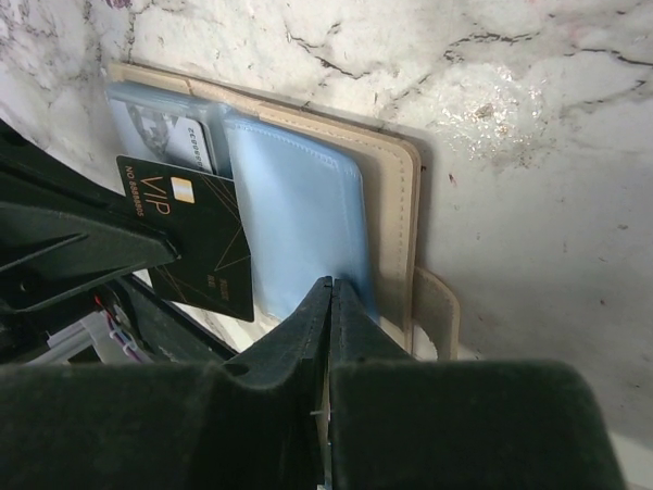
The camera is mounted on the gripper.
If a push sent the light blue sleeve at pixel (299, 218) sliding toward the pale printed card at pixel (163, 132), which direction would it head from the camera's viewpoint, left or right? left
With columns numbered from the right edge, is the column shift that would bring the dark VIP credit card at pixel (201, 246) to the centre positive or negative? negative
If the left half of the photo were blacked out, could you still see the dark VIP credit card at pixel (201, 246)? no
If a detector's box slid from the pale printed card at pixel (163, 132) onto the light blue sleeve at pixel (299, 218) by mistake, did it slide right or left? right
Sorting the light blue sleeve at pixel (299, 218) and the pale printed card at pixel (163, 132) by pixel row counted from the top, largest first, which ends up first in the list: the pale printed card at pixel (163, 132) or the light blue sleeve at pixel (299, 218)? the light blue sleeve
